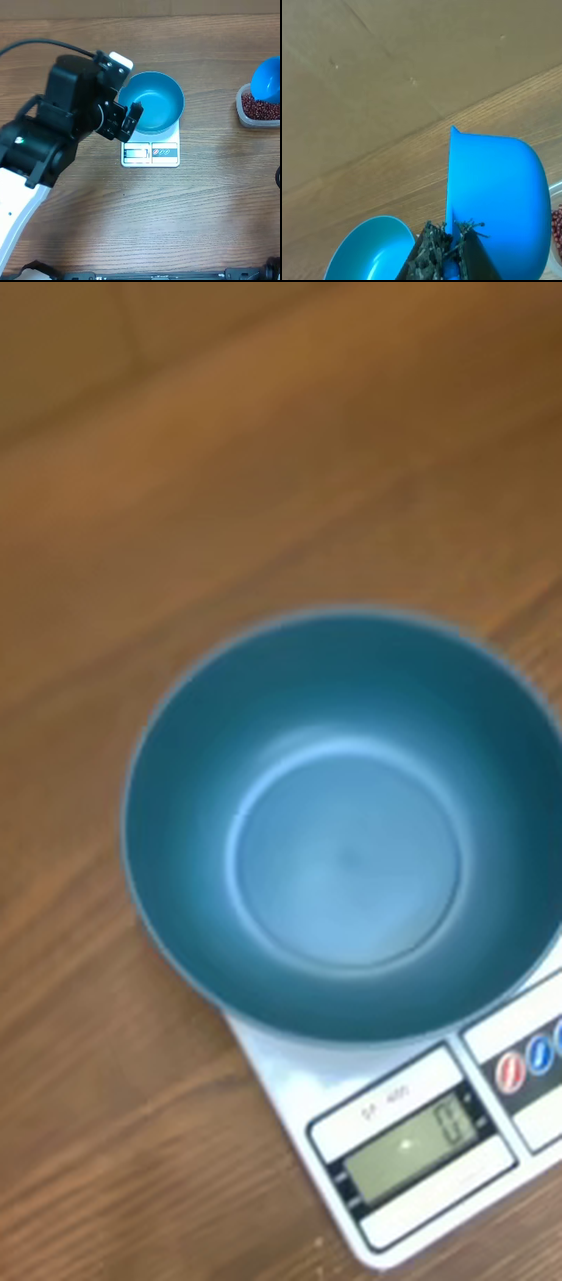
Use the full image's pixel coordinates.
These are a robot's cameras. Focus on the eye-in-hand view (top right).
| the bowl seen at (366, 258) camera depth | 47.0 centimeters. |
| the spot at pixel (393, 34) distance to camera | 50.2 centimeters. |
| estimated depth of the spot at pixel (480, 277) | 6.0 centimeters. |
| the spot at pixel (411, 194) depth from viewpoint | 57.3 centimeters. |
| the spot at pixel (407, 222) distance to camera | 53.9 centimeters. |
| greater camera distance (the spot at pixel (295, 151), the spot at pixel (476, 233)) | The spot at pixel (295, 151). |
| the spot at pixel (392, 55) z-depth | 53.2 centimeters. |
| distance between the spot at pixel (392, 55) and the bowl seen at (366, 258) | 34.6 centimeters. |
